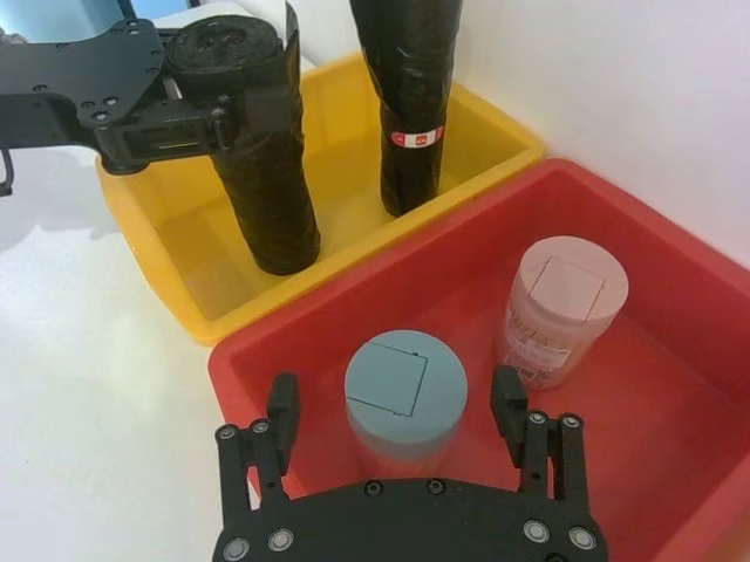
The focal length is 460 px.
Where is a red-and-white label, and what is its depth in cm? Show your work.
Pixel: (402, 139)
Endpoints: (393, 142), (442, 136)
Span in pixels = √((442 - 393)² + (142 - 136)²) = 49 px
Physical span ≈ 3.2 cm
Distance from the camera = focal length · physical span / span in pixels = 460 · 3.2 / 49 = 30.0 cm
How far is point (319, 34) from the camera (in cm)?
45.7
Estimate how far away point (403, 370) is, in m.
0.185
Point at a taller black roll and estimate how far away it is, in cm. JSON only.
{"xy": [407, 35], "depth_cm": 23.2}
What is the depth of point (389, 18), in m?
0.227
